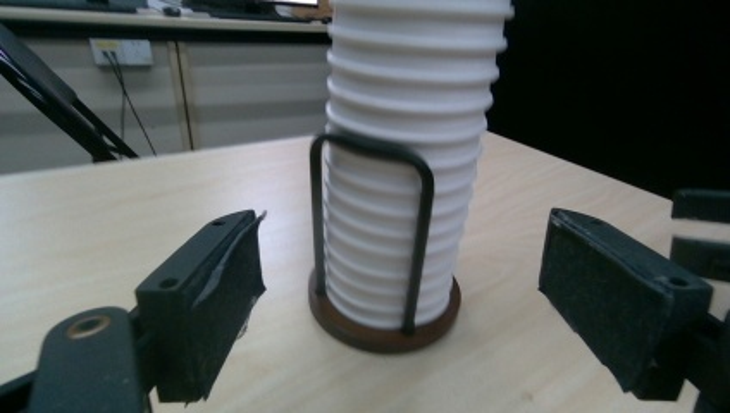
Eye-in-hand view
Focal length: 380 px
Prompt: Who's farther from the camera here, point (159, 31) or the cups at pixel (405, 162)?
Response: Point (159, 31) is further.

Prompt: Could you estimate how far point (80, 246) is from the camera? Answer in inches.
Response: About 11.6 inches from the camera.

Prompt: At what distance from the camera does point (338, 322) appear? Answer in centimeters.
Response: 23.0 centimeters.

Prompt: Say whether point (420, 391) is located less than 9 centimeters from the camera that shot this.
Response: no

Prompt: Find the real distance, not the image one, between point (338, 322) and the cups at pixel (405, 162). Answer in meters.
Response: Somewhere around 0.115 meters.

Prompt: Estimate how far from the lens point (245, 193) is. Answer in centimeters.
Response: I'd estimate 39.5 centimeters.

